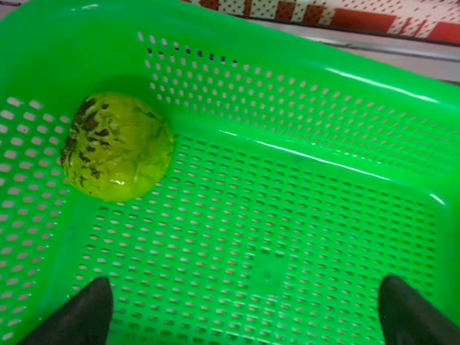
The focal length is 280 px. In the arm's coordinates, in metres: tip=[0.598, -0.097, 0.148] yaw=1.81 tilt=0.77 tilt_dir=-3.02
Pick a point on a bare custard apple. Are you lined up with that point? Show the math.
Bare custard apple: pixel (116, 146)
Spot straight below the gripper: (227, 255)
Error right in the picture ≈ -0.071 m
Error up in the picture ≈ 0.064 m
Picture right, in the arm's axes = (cos(yaw), sin(yaw)) = (cos(1.81), sin(1.81)) = (-0.237, 0.972)
Picture up, in the arm's axes = (-sin(yaw), cos(yaw)) = (-0.972, -0.237)
Move = error right × picture right + error up × picture up = -0.071 × (-0.237, 0.972) + 0.064 × (-0.972, -0.237) = (-0.045, -0.084) m
New position = tip + move = (0.598, -0.097) + (-0.045, -0.084) = (0.553, -0.181) m
Length of the move = √((-0.045)² + (-0.084)²) = 0.095 m
Lined up (within 0.02 m)? 0.095 ≥ 0.02, so no
